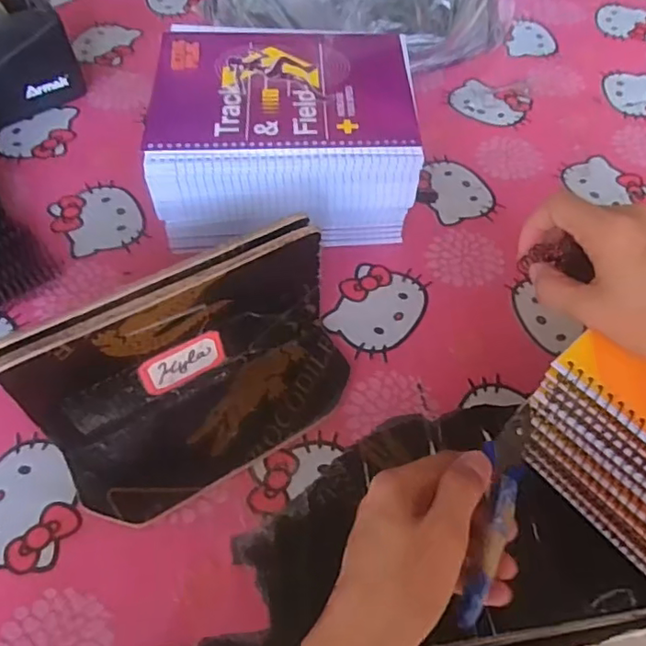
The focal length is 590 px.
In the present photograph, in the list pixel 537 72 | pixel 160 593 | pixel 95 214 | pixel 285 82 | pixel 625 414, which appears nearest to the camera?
pixel 625 414

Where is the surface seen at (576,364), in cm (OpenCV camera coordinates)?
(14.1, 2.3, 32.0)

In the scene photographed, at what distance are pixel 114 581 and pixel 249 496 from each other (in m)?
0.09

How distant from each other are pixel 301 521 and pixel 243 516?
0.124 ft

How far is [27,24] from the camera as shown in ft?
1.83

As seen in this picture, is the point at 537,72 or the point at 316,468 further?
the point at 537,72

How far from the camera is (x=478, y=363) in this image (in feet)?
1.49

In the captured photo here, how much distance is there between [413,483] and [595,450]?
0.12 m

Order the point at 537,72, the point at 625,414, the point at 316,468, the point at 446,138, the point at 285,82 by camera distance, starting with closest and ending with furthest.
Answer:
the point at 625,414 < the point at 316,468 < the point at 285,82 < the point at 446,138 < the point at 537,72

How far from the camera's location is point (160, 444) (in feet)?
1.34

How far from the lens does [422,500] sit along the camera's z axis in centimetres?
30.7

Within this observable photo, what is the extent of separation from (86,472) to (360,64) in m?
0.37

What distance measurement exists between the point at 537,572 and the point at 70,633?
284 mm

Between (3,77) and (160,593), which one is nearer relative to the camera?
(160,593)

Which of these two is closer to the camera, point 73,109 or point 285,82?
point 285,82

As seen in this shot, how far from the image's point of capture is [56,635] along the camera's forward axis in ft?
1.17

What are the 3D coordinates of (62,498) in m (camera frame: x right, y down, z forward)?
(-0.169, 0.113, 0.395)

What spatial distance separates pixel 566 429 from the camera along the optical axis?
35.1 cm

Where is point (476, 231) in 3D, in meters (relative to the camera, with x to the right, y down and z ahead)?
(0.140, -0.084, 0.527)

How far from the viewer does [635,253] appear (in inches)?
11.94

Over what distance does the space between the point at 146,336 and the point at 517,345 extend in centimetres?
27.9

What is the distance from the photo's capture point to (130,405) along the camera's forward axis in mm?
403

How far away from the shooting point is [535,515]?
15.31 inches
